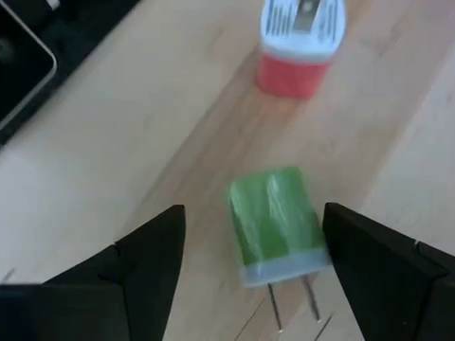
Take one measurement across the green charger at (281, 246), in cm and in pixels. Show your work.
True size ≈ 2.7 cm
Opposite edges: (239, 256), (324, 238)
Size in the image = √((324 − 239)² + (256 − 238)²) = 87 px
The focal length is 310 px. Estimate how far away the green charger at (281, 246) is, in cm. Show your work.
Distance = focal length × true size / size in the image = 310 × 2.7 / 87 = 9.6 cm
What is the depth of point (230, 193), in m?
0.102
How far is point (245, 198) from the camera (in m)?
0.099
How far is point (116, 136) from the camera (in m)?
0.135
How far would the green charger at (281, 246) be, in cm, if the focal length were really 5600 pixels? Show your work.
Distance = focal length × true size / size in the image = 5600 × 2.7 / 87 = 173.8 cm
